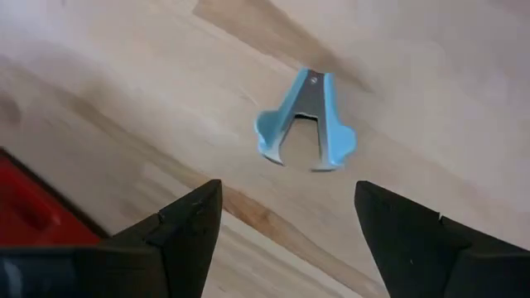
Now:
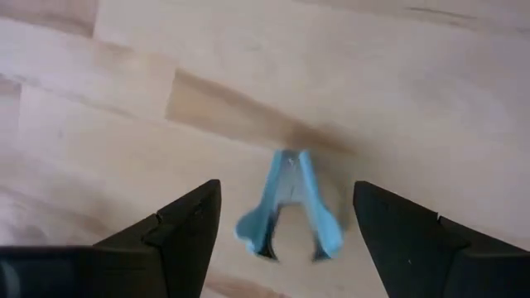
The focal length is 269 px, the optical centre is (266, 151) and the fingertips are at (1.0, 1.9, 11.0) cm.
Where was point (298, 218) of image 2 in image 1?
[310, 131]
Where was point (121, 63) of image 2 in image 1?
out of view
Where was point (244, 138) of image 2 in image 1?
[271, 51]
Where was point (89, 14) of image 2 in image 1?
out of view
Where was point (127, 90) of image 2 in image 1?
out of view
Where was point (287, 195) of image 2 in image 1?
[304, 109]
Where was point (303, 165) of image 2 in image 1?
[325, 86]
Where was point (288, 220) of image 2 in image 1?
[300, 131]
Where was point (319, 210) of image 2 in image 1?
[332, 126]
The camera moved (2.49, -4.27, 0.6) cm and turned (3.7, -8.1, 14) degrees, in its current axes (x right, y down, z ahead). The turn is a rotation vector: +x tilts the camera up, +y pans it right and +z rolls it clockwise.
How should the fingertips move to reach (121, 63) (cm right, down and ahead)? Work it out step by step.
Match in image 1: out of view, so can't triangulate
Estimated depth: about 17.6 cm
Right of the camera = (x - centre x) * depth / focal length = (121 - 266) * 17.6 / 269 = -9.5 cm
Down from the camera = (y - centre y) * depth / focal length = (63 - 151) * 17.6 / 269 = -5.8 cm
Offset = (right, down, depth) - fingertips = (-9.5, -5.8, 17.6) - (1.0, 1.9, 11.0) = (-10.5, -7.7, 6.6) cm
Between the fingers? no
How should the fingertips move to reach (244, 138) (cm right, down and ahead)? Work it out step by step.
Match in image 1: (271, 51)
Lens distortion: small
Corrected for the turn = (271, 51) rotated by (-3.7, 8.1, -14) degrees = (286, 67)
Parallax in y = 67 - 138 = -71 px
Pixels from centre = 67 - 151 = -84 px
Depth = (focal length * move down - pixels from centre * move ahead) / parallax = (269 * (-4.27) - (-84) * 0.6) / (-71) = (-1148.63 - (-50.4)) / (-71) = -1098.23 / (-71) = 15.5 cm
Right of the camera = (x - centre x) * depth / focal length = (244 - 266) * 15.5 / 269 = -1.3 cm
Down from the camera = (y - centre y) * depth / focal length = (138 - 151) * 15.5 / 269 = -0.7 cm
Offset = (right, down, depth) - fingertips = (-1.3, -0.7, 15.5) - (1.0, 1.9, 11.0) = (-2.3, -2.6, 4.5) cm
Between the fingers? no
